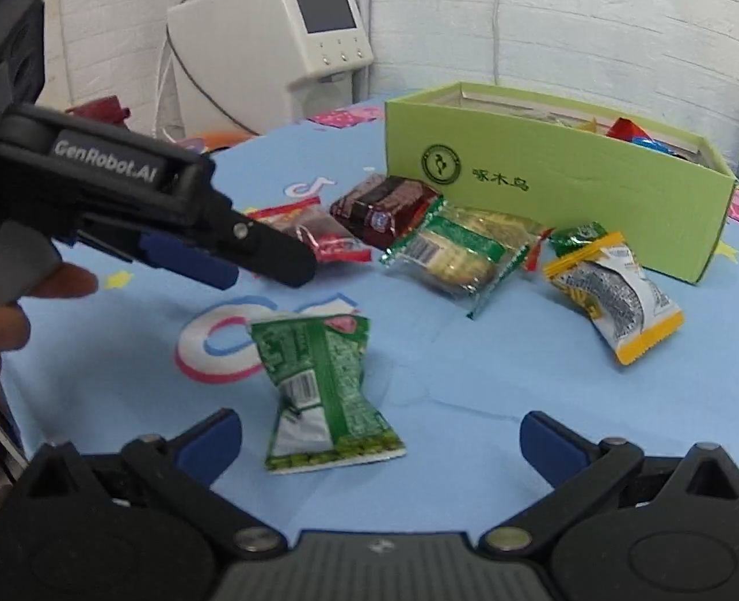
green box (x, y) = column 571, row 191
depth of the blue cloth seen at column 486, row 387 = 20.5 cm.
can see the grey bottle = No.
